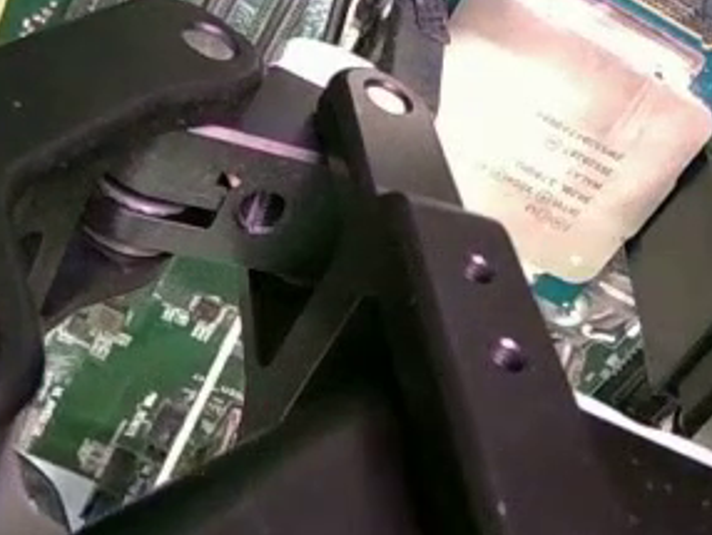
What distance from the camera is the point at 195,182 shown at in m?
0.107

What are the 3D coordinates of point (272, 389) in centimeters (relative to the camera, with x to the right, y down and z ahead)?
(-0.8, 1.2, 10.4)

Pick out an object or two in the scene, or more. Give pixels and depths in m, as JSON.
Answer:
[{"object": "cpu", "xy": [563, 155], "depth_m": 0.149}]

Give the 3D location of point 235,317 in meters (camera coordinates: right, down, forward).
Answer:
(-0.024, 0.010, 0.204)

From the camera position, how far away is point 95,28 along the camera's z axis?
0.338ft

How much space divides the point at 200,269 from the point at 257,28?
2.20 inches

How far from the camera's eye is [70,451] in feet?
0.772

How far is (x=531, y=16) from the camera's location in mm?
137

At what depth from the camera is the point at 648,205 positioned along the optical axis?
15.4 centimetres

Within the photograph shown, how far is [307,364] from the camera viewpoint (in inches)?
3.85

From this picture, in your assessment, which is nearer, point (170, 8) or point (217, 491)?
point (217, 491)

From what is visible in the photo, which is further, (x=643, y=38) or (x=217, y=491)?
(x=643, y=38)

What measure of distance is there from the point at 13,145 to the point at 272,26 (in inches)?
3.24

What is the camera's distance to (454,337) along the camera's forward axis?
0.079 m

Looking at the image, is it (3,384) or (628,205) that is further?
(628,205)

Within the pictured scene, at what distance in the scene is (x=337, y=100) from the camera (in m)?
0.112

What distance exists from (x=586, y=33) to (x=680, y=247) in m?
0.036

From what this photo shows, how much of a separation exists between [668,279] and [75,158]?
0.091 metres
